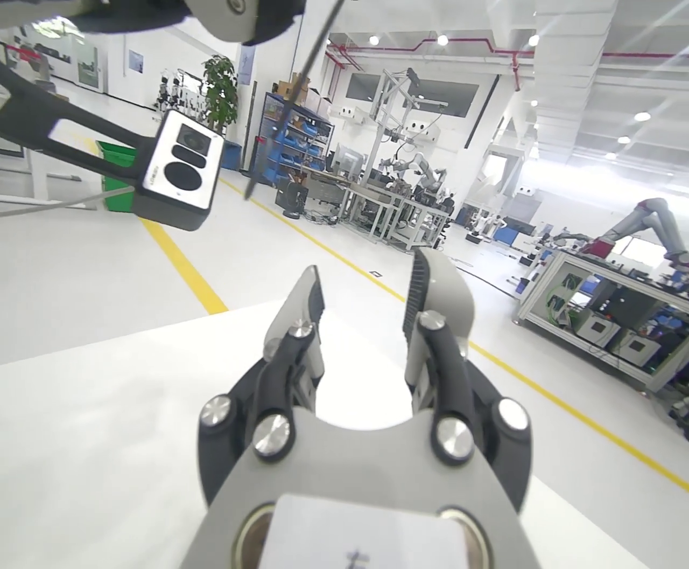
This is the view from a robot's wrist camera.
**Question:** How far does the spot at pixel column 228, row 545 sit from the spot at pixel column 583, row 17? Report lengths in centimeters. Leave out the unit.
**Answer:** 571.7

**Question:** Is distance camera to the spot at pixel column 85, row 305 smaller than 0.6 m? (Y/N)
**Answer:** N

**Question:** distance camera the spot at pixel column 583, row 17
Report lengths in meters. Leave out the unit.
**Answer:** 3.322

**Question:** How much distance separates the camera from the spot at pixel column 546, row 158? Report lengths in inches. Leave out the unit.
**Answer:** 238.2

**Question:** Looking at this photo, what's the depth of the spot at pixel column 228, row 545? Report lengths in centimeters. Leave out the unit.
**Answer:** 4.2

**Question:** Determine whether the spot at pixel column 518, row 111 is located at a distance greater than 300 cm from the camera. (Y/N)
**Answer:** Y

